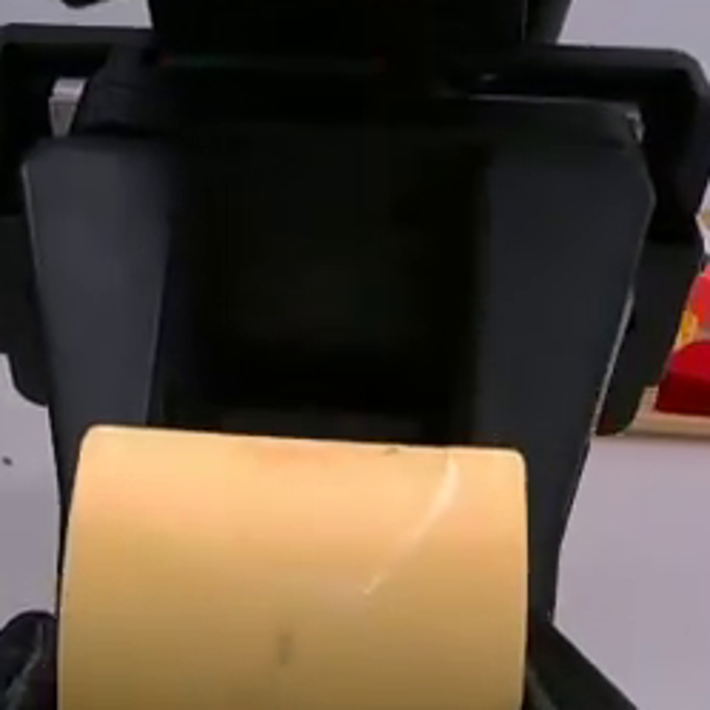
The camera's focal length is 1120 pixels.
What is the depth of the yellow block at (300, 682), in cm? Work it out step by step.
Actual span ≈ 3.1 cm
Opposite edges: (58, 682), (523, 682)
Apparent span = 523 - 58 = 465 px
Distance = focal length · actual span / apparent span = 1120 · 3.1 / 465 = 7.5 cm
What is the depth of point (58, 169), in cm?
13.0
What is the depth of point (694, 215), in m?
0.150
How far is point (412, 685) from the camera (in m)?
0.074
